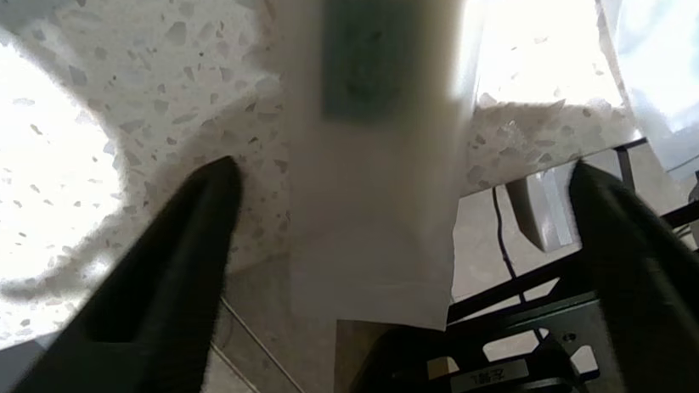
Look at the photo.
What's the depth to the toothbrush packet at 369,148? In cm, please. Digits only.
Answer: 12.1
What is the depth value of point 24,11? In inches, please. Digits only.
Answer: 4.2
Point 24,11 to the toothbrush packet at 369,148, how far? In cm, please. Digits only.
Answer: 7.2
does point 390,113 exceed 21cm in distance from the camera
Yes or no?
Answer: no
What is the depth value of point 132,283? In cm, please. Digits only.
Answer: 8.7
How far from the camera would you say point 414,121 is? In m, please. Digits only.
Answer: 0.116
